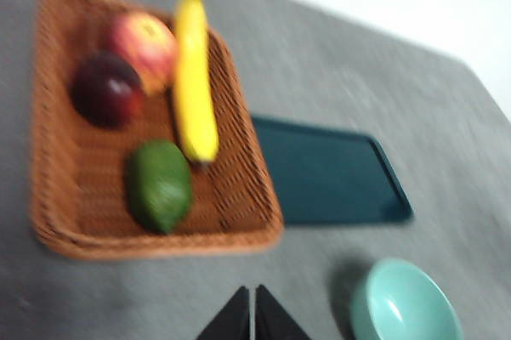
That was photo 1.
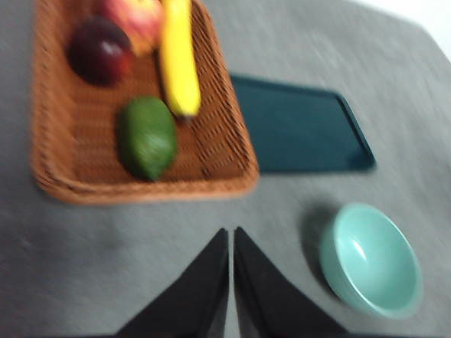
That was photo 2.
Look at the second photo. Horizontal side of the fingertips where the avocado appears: left
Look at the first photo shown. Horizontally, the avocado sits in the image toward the left.
